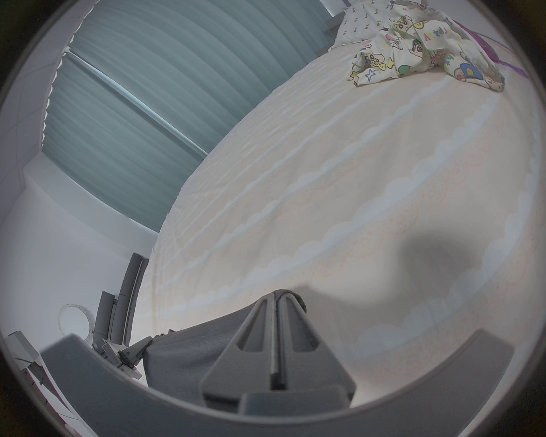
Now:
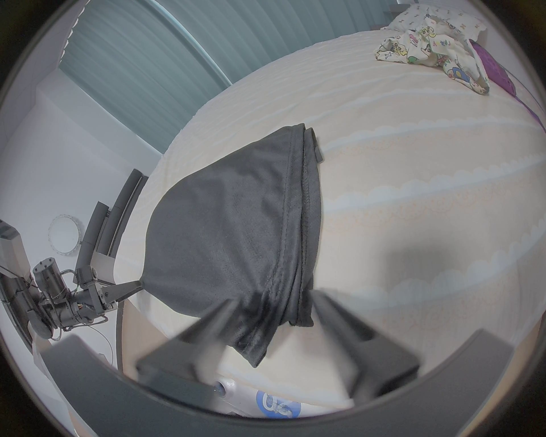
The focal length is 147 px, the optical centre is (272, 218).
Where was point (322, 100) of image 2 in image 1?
[315, 194]
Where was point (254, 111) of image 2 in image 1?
[224, 212]
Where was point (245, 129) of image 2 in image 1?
[217, 253]
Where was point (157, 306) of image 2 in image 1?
out of view
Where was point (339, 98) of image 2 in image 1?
[347, 186]
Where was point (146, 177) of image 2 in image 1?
[147, 259]
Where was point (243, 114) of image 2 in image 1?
[214, 214]
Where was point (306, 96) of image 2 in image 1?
[286, 185]
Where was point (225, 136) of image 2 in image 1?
[198, 256]
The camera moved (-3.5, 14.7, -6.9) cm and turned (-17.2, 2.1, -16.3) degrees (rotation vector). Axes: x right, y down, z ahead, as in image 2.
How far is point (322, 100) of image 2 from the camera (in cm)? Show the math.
Match in image 1: (315, 194)
Lens distortion: too large to triangulate
Depth ≈ 19.9 cm
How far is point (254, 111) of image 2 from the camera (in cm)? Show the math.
Match in image 1: (224, 212)
Lens distortion: too large to triangulate
Depth ≈ 30.5 cm
